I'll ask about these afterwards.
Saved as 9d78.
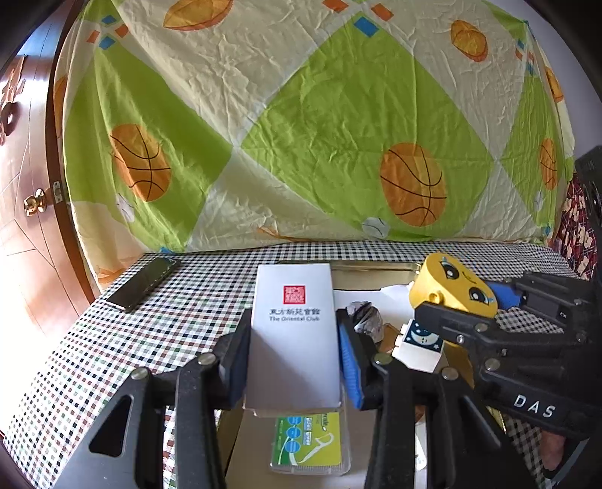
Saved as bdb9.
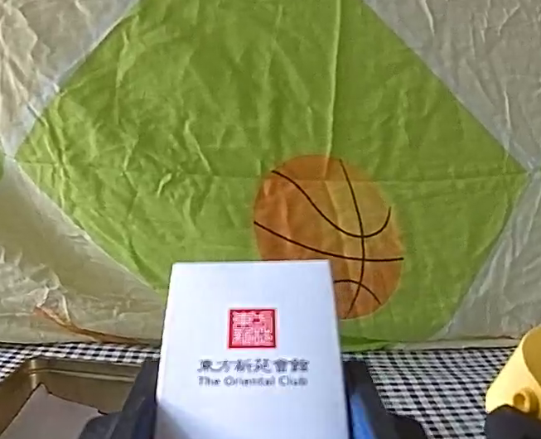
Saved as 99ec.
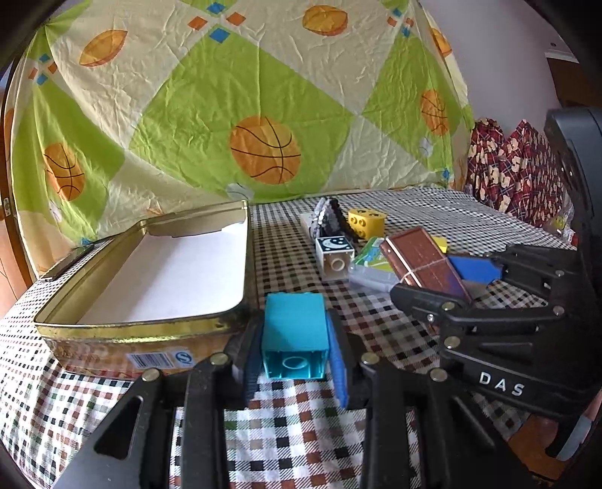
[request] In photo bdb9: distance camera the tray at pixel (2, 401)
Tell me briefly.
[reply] Depth: 11.4 inches.
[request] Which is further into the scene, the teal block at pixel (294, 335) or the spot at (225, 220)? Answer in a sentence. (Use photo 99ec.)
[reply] The spot at (225, 220) sits farther back.
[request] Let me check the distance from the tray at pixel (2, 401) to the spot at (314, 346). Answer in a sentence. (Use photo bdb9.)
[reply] My estimate is 10.9 inches.
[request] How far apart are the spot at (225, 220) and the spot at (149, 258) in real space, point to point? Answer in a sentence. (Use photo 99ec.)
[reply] The distance is about 5.4 inches.
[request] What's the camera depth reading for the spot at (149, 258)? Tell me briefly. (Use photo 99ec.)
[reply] 11.0 inches, roughly.
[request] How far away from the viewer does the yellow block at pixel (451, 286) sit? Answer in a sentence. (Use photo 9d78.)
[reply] The yellow block at pixel (451, 286) sits about 4.4 inches away.
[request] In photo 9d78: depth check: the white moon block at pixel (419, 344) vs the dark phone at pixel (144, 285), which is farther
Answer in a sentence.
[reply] The dark phone is deeper.
